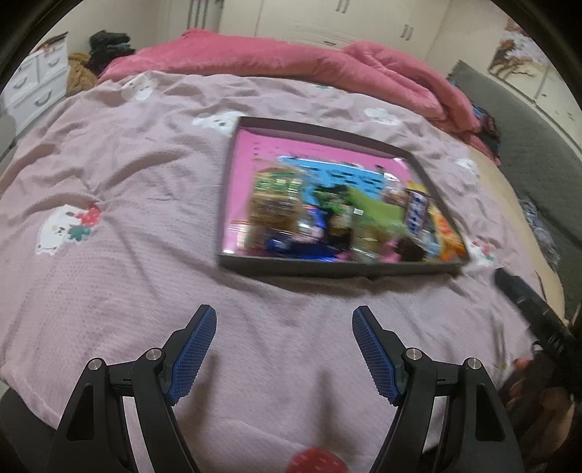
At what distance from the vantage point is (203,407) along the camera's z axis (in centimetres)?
12.0

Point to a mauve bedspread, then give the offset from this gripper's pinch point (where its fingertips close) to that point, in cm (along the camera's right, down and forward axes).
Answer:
(120, 254), offset (-14.3, -3.0, 2.5)

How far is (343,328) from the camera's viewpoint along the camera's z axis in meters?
0.178

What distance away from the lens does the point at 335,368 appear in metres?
0.157

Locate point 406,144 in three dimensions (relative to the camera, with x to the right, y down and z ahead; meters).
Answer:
(0.241, -0.211, 0.371)

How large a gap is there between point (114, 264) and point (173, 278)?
6.1 cm

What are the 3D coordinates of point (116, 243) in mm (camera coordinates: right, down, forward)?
(-152, -5, 159)

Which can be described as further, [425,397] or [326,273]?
[326,273]

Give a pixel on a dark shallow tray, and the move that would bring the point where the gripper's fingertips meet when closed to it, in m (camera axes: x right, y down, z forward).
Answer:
(327, 267), offset (0.033, -0.020, 0.050)

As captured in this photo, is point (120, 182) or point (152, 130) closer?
point (120, 182)

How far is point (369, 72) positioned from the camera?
56.3 centimetres

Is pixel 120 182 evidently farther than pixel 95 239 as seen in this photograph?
Yes

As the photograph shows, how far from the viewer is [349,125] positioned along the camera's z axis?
0.366 m

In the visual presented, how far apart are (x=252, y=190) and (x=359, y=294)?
13.3cm

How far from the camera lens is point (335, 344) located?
0.552ft

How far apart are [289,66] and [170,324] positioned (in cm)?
71.8

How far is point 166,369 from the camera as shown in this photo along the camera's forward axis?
0.065 m

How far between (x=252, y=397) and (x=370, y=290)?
142mm

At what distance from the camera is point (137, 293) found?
0.146m
